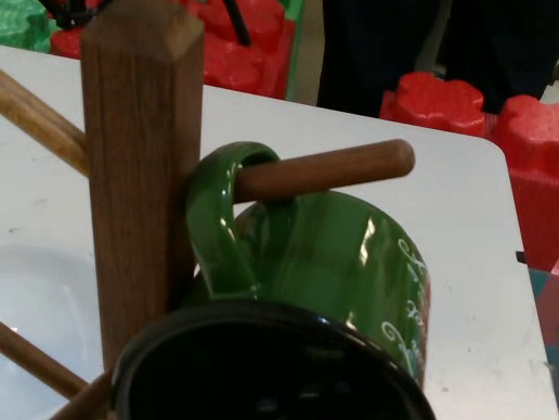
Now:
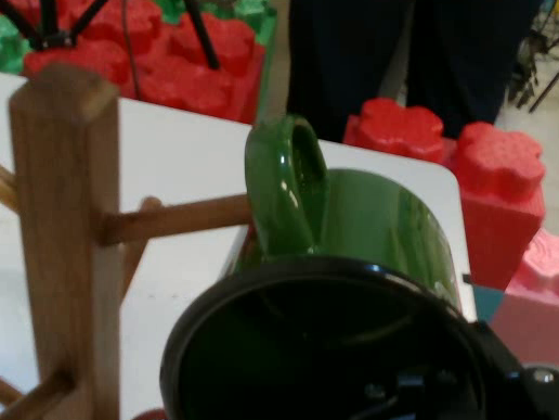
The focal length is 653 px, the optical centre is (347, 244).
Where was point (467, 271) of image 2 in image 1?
[521, 249]
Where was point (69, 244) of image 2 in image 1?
[146, 210]
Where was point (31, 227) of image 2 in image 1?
[103, 190]
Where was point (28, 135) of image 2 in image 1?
[104, 75]
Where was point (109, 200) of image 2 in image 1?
[190, 158]
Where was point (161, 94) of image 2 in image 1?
hidden
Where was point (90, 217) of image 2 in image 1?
[172, 177]
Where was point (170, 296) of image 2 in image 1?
hidden
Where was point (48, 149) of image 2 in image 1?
[127, 92]
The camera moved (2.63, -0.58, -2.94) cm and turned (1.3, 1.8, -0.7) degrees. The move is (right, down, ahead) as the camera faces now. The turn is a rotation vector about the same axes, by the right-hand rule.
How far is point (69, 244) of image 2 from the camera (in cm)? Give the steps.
Same point in image 1: (146, 210)
Lens distortion: small
Corrected for the turn = (146, 210) rotated by (-1.3, -1.8, 0.7) degrees = (124, 222)
Parallax in x = 124 - 69 = 55 px
Pixels from centre = 124 - 347 = -223 px
Depth = (focal length * move right - pixels from centre * move ahead) / parallax = (653 * 2.63 - (-223) * (-2.94)) / 55 = (1717.39 - 655.62) / 55 = 1061.77 / 55 = 19.3 cm
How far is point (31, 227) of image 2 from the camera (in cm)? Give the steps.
Same point in image 1: (103, 190)
Lens distortion: small
Corrected for the turn = (103, 190) rotated by (-1.3, -1.8, 0.7) degrees = (80, 201)
Parallax in x = 80 - 31 = 49 px
Pixels from centre = 80 - 347 = -267 px
Depth = (focal length * move right - pixels from centre * move ahead) / parallax = (653 * 2.63 - (-267) * (-2.94)) / 49 = (1717.39 - 784.98) / 49 = 932.41 / 49 = 19.0 cm
